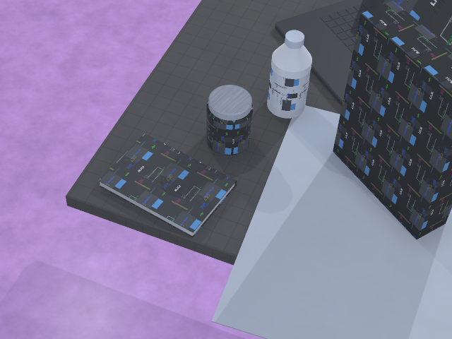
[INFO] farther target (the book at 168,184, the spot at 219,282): spot at 219,282
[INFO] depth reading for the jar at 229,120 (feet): 4.1
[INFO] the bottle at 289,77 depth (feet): 4.3
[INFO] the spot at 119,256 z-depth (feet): 6.6
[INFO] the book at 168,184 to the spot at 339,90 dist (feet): 1.2
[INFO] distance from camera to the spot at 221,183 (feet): 4.1
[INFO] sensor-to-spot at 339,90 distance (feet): 4.6
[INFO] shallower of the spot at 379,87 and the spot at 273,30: spot at 379,87
